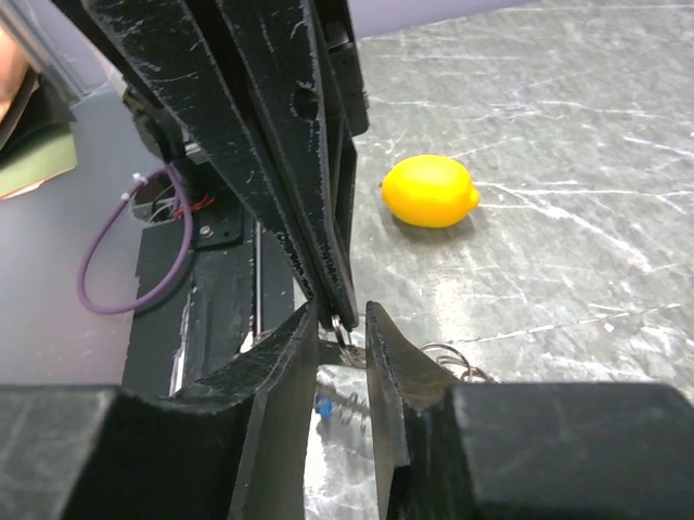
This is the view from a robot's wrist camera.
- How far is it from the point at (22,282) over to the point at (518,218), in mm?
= 526
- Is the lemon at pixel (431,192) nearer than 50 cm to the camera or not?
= Yep
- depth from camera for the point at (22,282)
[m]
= 0.457
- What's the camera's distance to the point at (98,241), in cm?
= 47.2
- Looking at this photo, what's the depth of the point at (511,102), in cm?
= 50.9
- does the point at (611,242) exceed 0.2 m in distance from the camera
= Yep
